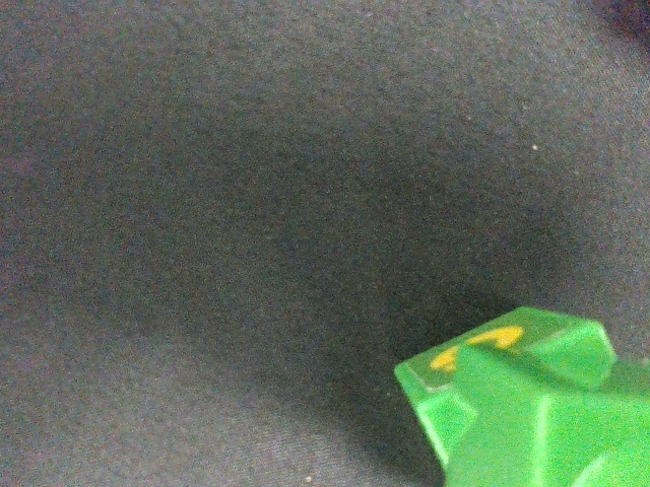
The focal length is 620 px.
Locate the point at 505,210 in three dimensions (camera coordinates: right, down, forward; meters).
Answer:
(0.038, -0.007, 0.131)

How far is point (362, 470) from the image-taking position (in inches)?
5.18

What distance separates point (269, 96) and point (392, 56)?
0.028 m

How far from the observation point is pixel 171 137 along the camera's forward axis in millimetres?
133

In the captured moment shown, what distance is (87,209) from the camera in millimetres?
134

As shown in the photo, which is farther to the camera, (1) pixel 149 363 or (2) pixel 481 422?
(1) pixel 149 363

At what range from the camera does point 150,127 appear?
5.25 inches

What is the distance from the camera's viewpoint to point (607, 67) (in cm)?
13.1

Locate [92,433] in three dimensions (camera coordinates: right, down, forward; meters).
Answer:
(-0.050, 0.041, 0.133)

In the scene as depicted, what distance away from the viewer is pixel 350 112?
0.132 meters

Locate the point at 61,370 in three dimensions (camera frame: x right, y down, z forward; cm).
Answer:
(-5.7, 2.7, 13.4)

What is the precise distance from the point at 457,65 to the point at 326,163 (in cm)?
3.5

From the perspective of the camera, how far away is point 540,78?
0.131 m

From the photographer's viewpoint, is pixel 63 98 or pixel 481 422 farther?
pixel 63 98

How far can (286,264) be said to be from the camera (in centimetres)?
13.2

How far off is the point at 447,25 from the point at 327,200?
0.045 m

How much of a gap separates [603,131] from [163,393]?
4.27 inches

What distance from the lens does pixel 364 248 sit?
0.433ft

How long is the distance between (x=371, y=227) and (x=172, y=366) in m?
0.052

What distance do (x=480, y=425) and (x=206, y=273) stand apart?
0.223 ft
